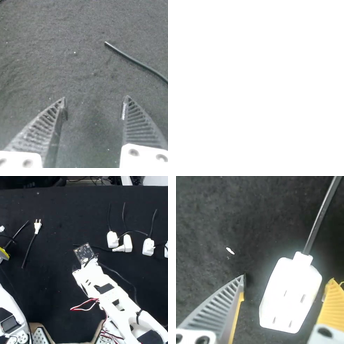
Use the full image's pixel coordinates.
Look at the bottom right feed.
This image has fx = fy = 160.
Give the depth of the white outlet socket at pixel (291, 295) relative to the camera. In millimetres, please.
About 96 millimetres

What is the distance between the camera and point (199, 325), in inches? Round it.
About 3 inches

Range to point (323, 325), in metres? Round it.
About 0.08 metres

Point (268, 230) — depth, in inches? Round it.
About 4 inches

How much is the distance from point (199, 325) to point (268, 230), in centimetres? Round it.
About 7 centimetres

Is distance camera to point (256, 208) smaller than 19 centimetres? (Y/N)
Y

